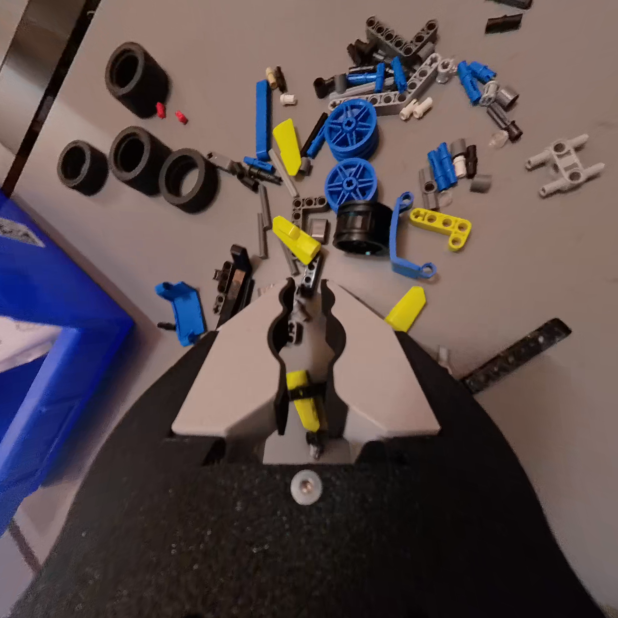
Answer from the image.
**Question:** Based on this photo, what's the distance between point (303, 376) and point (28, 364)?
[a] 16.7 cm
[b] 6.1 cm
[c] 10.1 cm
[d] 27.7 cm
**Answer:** d

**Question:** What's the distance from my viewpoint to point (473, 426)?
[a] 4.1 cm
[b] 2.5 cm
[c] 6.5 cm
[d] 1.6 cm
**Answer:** c

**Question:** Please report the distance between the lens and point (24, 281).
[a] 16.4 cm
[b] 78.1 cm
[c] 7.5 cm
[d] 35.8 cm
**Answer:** a

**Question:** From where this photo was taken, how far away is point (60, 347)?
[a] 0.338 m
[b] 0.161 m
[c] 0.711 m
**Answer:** b

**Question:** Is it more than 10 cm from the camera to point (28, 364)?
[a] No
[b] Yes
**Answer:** b

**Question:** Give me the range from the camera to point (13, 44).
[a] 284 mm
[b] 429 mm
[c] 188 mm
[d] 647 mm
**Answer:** a

